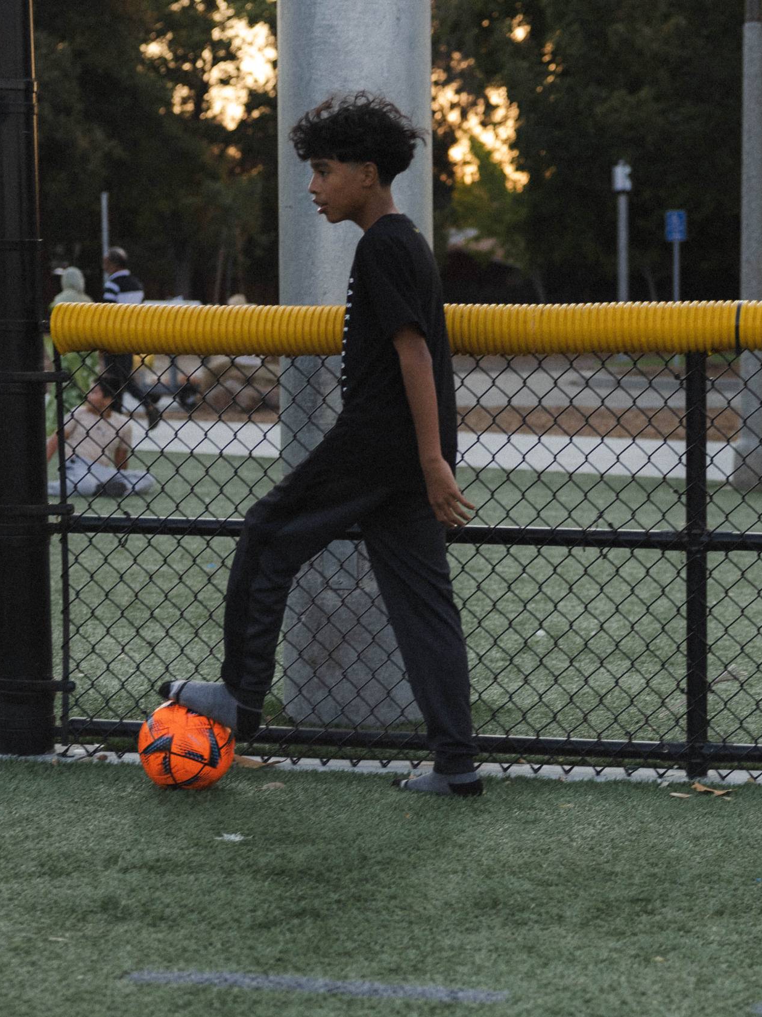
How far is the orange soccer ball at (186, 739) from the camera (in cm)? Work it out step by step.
Edge pixels: (137, 745), (234, 745)
Physical span: about 26.8 cm
Span in the image = 234 - 137 = 97 px
Focal length: about 3280 px
Distance from the camera = focal length * physical span / span in the image = 3280 * 26.8 / 97 = 906.2 cm
